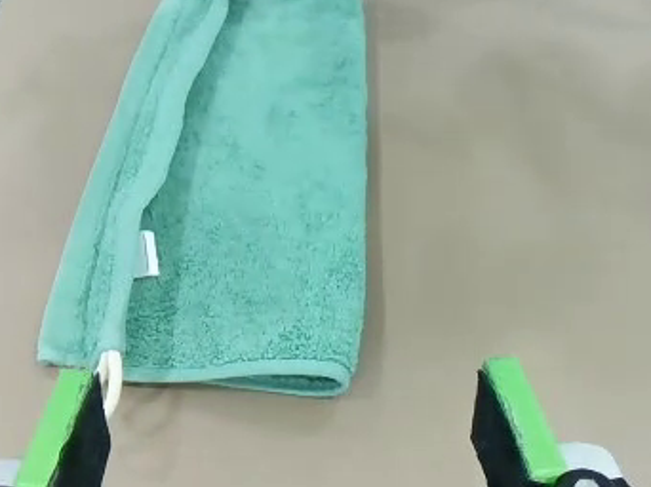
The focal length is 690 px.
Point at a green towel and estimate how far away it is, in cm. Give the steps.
Pixel: (235, 149)
Edge pixels: (94, 170), (363, 190)
Span in pixels = √((363 - 94)² + (190 - 170)²) = 270 px
True span ≈ 16.8 cm
Depth = focal length · true span / span in pixels = 690 · 16.8 / 270 = 42.9 cm
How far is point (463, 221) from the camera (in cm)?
40.7
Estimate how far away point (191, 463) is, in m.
0.307
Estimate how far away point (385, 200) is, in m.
0.416
